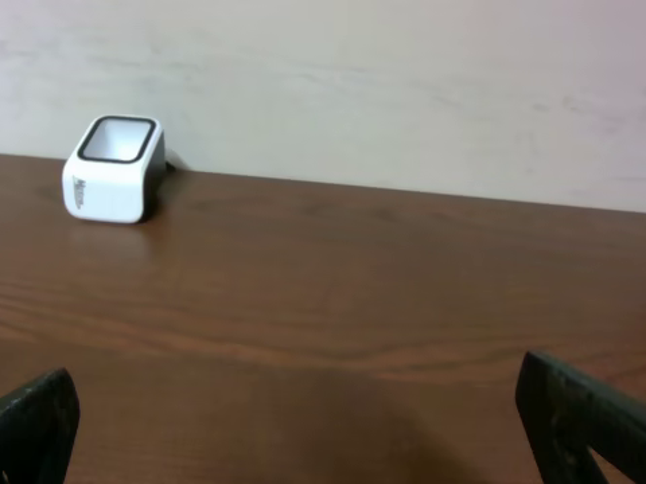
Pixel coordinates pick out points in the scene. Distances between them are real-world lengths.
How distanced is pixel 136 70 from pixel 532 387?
0.581 meters

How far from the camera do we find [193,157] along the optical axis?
59.8cm

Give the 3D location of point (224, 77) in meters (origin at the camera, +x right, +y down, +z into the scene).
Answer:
(-0.126, -0.208, 0.542)

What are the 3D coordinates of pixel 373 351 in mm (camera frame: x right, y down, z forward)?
(39, 86, 347)

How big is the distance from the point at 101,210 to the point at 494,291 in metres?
0.414

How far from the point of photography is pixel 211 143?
0.586 metres

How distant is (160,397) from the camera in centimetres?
28.5

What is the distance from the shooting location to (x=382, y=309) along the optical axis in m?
0.394

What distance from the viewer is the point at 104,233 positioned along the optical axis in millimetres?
448

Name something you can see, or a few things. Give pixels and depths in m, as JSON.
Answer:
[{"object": "pale wall", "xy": [400, 81], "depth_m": 0.545}]

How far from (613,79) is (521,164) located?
0.134m

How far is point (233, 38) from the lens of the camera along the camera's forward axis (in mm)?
519

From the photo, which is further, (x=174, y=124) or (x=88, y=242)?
(x=174, y=124)

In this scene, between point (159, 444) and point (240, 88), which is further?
point (240, 88)

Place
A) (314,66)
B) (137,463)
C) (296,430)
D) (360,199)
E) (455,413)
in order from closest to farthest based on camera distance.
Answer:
1. (137,463)
2. (296,430)
3. (455,413)
4. (314,66)
5. (360,199)

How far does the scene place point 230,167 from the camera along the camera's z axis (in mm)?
605

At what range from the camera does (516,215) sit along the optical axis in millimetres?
591

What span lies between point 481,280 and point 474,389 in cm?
15.1
